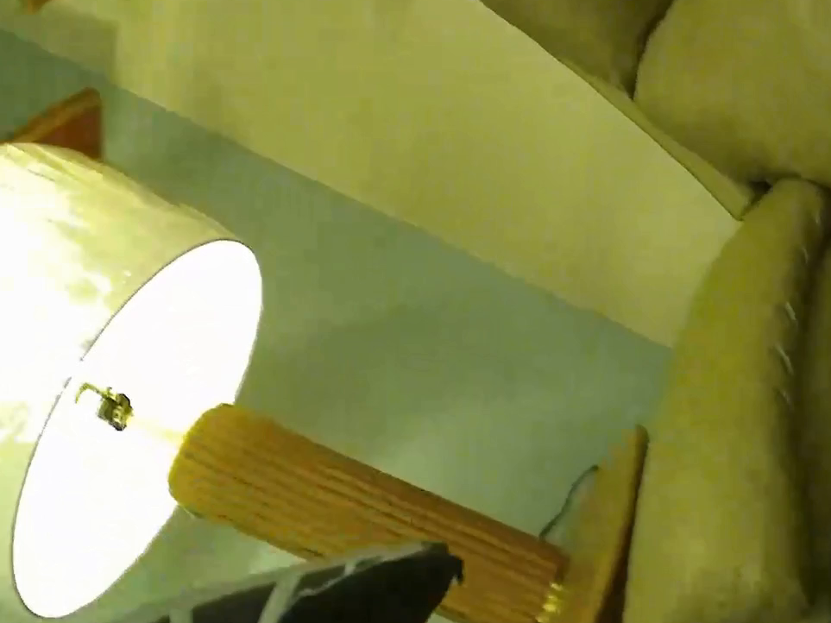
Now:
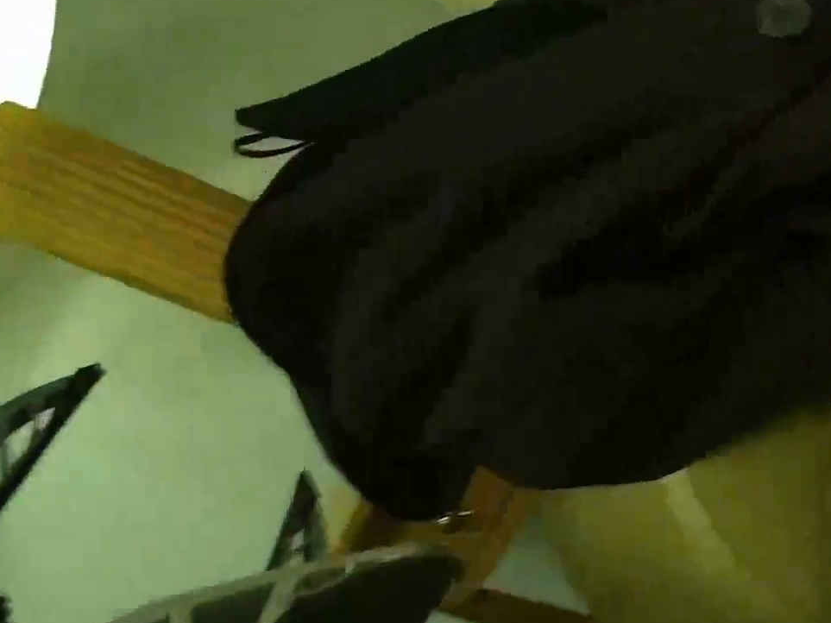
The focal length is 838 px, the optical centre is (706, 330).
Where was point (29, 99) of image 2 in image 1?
[233, 398]
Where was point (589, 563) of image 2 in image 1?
out of view
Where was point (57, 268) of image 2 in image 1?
[239, 543]
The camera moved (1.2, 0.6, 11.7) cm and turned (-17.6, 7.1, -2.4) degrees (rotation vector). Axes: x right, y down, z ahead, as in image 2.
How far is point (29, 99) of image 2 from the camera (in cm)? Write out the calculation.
Match in image 1: (233, 398)
Lens distortion: too large to triangulate
Depth ≈ 81.3 cm
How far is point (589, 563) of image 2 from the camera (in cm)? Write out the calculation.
Match in image 1: out of view, so can't triangulate
Depth ≈ 40.5 cm
